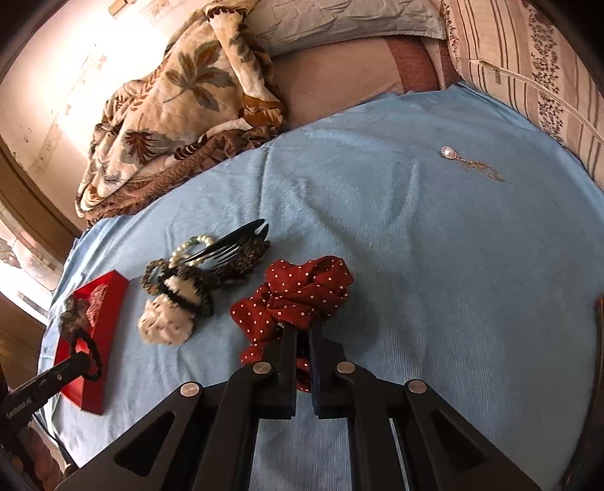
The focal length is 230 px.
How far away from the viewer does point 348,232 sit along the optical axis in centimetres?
20.2

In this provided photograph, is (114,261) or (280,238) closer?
(280,238)

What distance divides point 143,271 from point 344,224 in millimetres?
309

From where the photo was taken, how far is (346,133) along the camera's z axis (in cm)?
30.7

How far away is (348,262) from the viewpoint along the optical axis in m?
0.185

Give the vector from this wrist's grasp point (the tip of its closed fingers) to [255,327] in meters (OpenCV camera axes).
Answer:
(-0.025, 0.001, -0.004)

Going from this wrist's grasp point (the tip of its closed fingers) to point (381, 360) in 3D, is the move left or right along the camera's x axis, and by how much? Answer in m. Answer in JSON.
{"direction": "right", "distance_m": 0.053}

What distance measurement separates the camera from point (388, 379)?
4.88 inches

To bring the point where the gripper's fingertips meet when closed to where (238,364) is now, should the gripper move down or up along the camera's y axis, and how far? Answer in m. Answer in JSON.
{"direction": "down", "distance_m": 0.048}

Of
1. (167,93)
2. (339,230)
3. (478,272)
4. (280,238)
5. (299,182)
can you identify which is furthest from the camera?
(167,93)

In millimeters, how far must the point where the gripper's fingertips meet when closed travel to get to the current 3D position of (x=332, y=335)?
39

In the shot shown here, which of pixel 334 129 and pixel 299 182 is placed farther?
pixel 334 129

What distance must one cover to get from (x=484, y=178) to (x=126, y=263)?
56.1cm

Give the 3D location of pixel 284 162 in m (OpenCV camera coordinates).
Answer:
(-0.020, -0.143, 0.318)

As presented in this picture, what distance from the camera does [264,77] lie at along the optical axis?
0.307m

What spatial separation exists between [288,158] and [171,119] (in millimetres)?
257

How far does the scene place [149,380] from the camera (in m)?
0.190

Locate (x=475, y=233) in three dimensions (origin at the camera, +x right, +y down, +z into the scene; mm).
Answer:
(146, -22, 150)

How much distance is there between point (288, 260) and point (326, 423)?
0.461 ft

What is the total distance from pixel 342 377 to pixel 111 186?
2.118ft

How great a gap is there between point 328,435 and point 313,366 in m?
0.081

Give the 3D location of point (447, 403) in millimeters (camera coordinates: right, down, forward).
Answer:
(48, 46, 53)

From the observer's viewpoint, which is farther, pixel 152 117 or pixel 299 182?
pixel 152 117

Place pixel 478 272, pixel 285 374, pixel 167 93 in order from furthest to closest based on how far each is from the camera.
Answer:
pixel 167 93 → pixel 478 272 → pixel 285 374

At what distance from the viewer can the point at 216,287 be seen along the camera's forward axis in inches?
7.79

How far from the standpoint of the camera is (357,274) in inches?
6.93

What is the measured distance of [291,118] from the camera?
0.397 m
